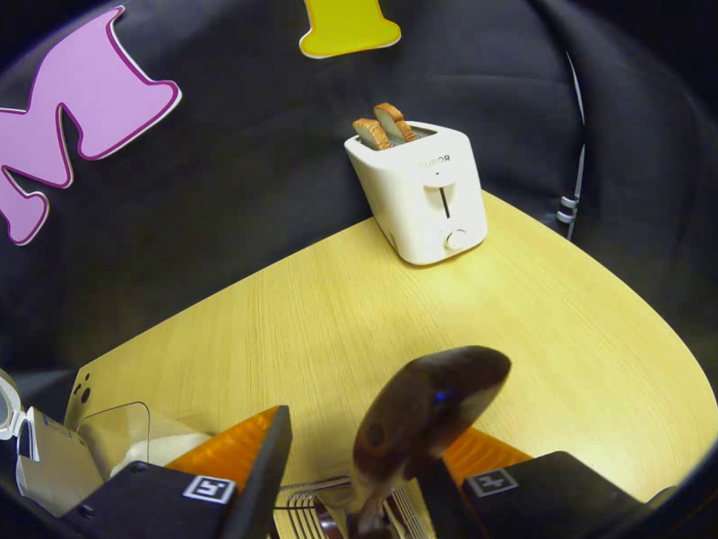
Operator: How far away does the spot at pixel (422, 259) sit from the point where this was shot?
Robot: Approximately 34.8 cm.
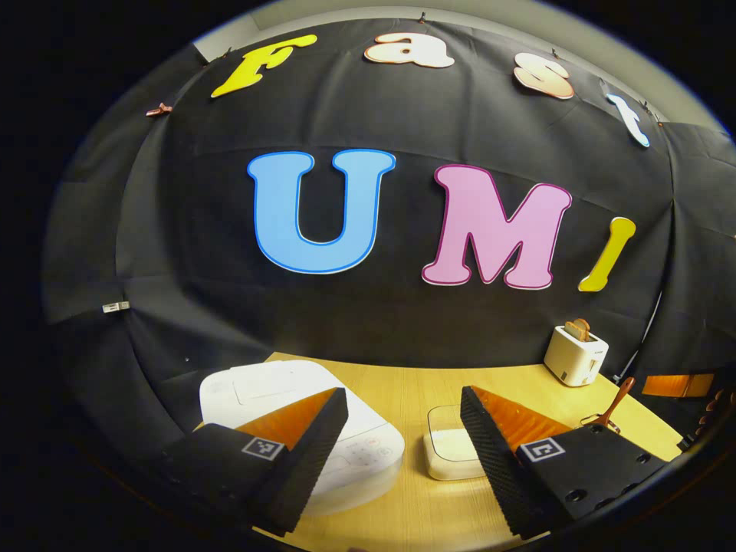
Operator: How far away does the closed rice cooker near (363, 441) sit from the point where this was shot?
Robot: Approximately 21.8 cm.
